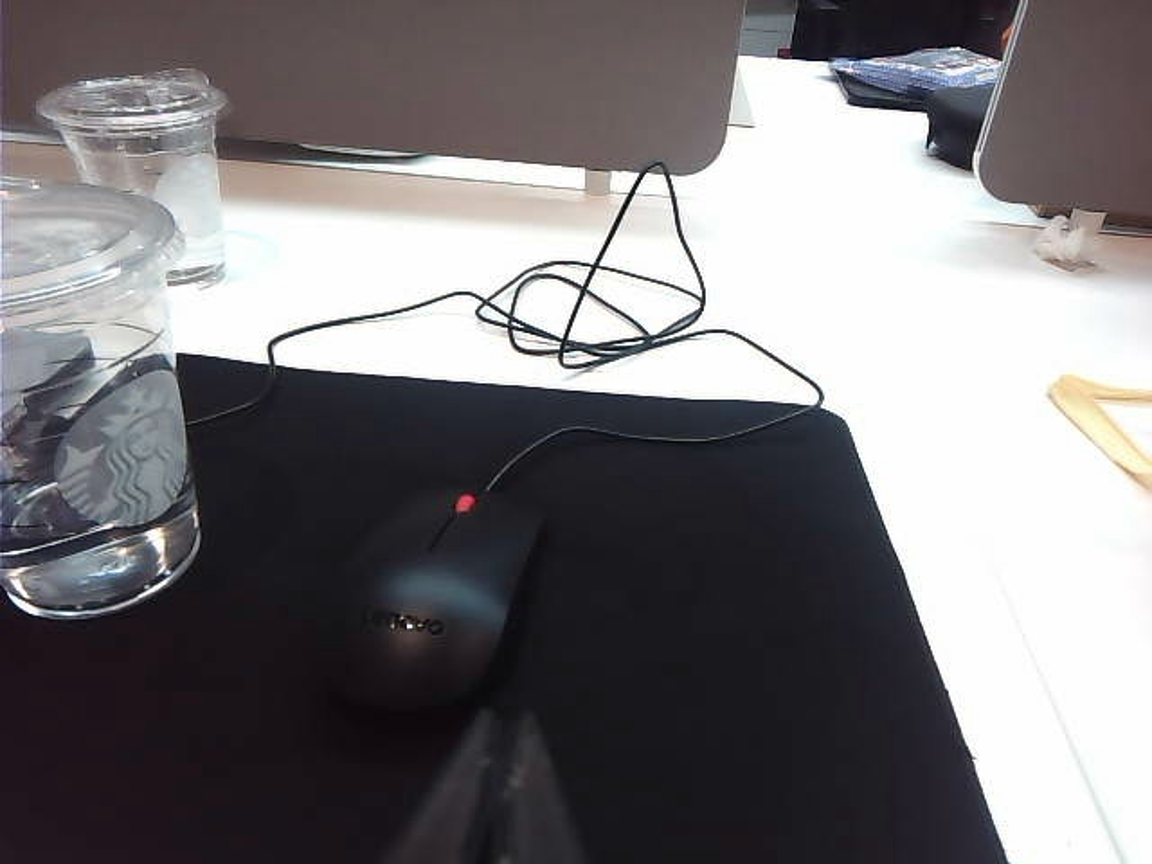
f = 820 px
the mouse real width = 5.6 centimeters.
